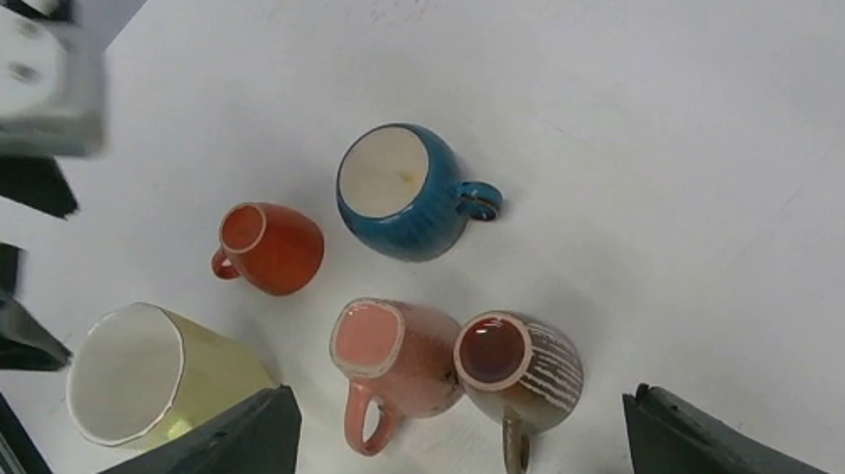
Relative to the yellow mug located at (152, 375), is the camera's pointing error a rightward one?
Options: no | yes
yes

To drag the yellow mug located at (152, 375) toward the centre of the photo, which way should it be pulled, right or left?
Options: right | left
right

